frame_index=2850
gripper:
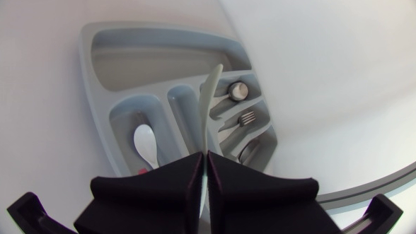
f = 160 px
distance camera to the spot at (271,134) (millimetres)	380
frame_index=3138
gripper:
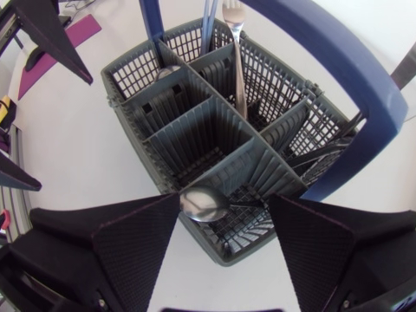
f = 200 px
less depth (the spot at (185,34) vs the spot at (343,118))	spot at (343,118)
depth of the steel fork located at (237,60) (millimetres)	195
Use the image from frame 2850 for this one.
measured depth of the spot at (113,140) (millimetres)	116
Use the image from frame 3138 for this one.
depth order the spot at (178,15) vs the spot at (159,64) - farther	spot at (178,15)
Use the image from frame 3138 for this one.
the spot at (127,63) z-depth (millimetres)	191
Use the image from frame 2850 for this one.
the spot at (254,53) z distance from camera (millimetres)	547
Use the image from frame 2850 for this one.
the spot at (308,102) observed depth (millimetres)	495
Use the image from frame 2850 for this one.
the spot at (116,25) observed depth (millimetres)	131
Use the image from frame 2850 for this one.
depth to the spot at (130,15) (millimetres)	191
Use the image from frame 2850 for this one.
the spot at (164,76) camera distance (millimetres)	219
